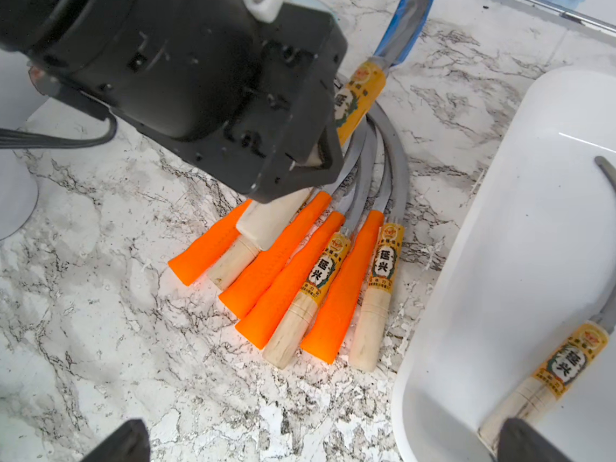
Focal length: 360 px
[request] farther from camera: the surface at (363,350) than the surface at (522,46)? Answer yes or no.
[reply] no
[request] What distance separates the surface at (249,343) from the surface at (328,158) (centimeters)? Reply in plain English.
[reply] Around 22.2cm.
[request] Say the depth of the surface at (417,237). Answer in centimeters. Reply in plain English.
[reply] Somewhere near 35.5cm.
